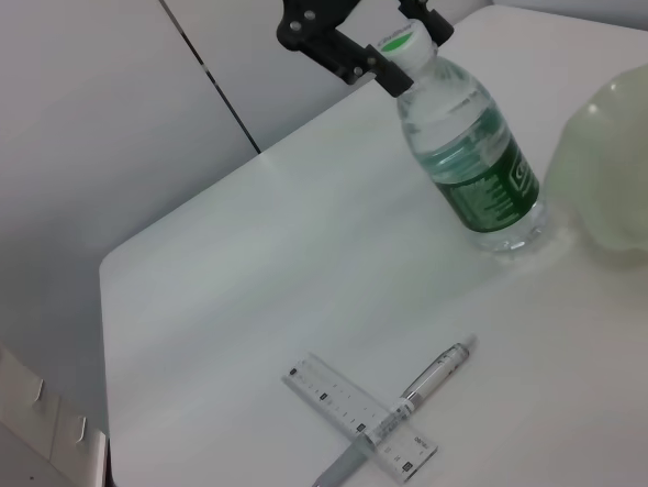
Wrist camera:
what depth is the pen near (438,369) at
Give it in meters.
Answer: 0.412
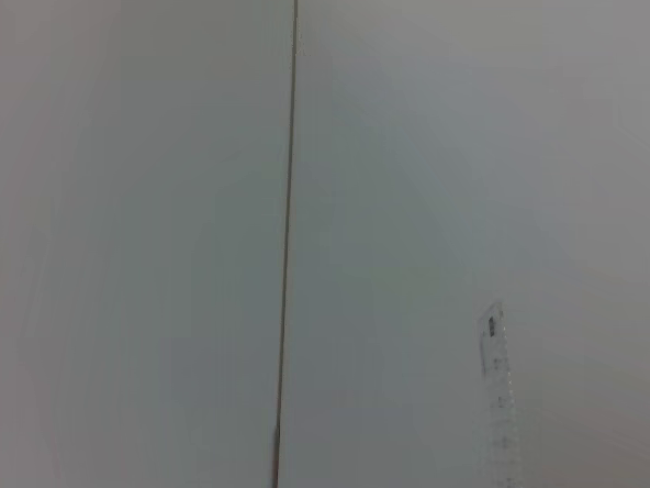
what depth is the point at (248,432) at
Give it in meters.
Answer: 0.461
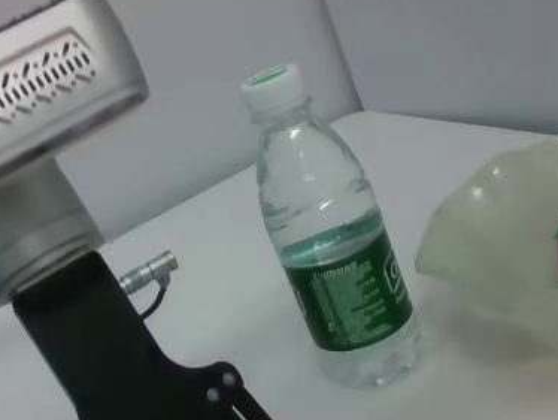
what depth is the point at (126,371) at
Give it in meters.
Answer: 0.358
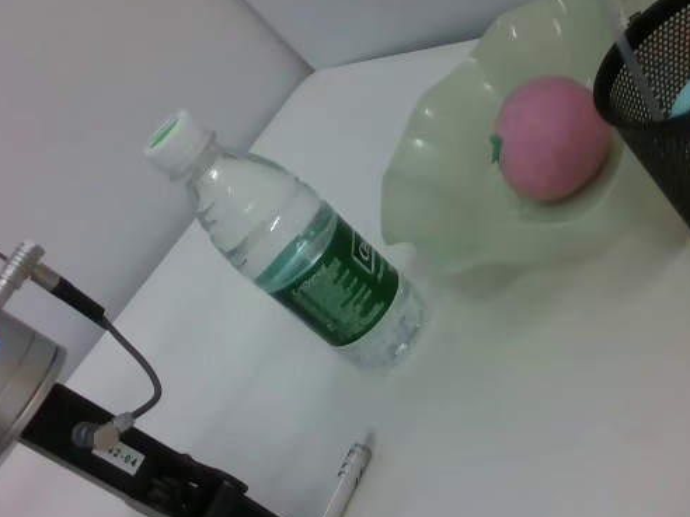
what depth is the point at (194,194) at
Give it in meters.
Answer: 0.441
